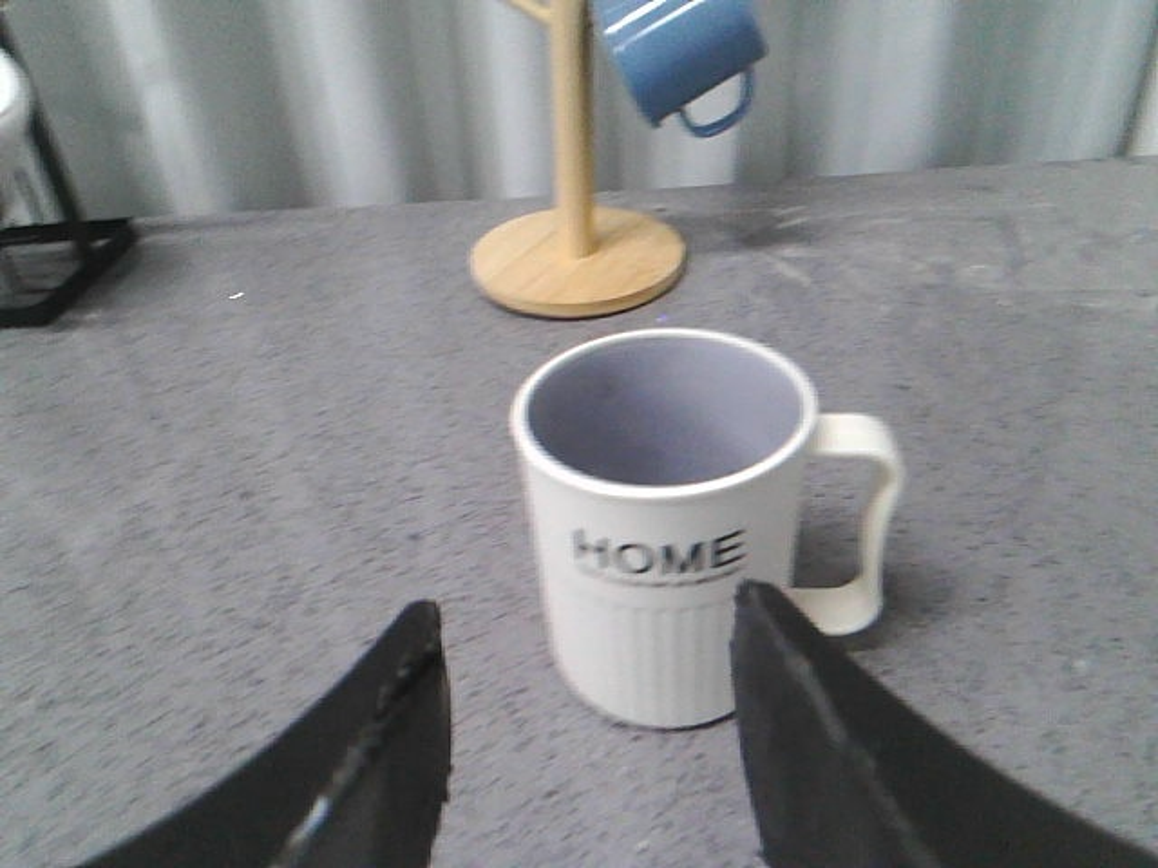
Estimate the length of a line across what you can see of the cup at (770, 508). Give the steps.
Actual size ≈ 10.1 cm
Edges: (537, 551), (900, 485)
Apparent size = √((900 − 537)² + (551 − 485)²) = 369 px
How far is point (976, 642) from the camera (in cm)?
28.1
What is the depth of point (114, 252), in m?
0.595
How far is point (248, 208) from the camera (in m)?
0.665
